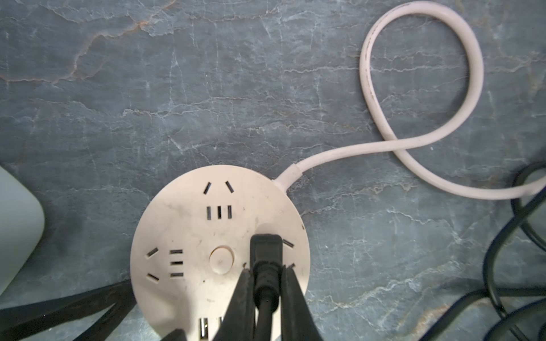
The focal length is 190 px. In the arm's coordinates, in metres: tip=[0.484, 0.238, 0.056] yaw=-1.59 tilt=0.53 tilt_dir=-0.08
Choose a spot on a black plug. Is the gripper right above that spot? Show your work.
Black plug: at (266, 247)
Going straight down, the gripper lands at: (268, 278)
Error right in the image ~ -0.001 m
Error up in the image ~ 0.012 m
Image right, in the arm's axes = (cos(yaw), sin(yaw)) = (cos(-1.59), sin(-1.59)) = (-0.019, -1.000)
Image up, in the arm's axes = (-sin(yaw), cos(yaw)) = (1.000, -0.019)
Move = error right * image right + error up * image up = -0.001 * (-0.019, -1.000) + 0.012 * (1.000, -0.019) = (0.012, 0.001) m
Target = tip + move = (0.484, 0.238) + (0.012, 0.001) = (0.496, 0.239) m
Length of the move = sqrt(0.012**2 + 0.001**2) = 0.012 m
Lined up (within 0.02 m)? 0.012 < 0.02, so yes
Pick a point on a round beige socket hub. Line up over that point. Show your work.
Round beige socket hub: at (183, 236)
Going straight down, the gripper lands at: (268, 278)
Error right in the image ~ -0.050 m
Error up in the image ~ 0.014 m
Image right, in the arm's axes = (cos(yaw), sin(yaw)) = (cos(-1.59), sin(-1.59)) = (-0.019, -1.000)
Image up, in the arm's axes = (-sin(yaw), cos(yaw)) = (1.000, -0.019)
Move = error right * image right + error up * image up = -0.050 * (-0.019, -1.000) + 0.014 * (1.000, -0.019) = (0.015, 0.050) m
Target = tip + move = (0.484, 0.238) + (0.015, 0.050) = (0.499, 0.288) m
Length of the move = sqrt(0.015**2 + 0.050**2) = 0.052 m
Lined up before moving (within 0.02 m)? 0.052 >= 0.02, so no
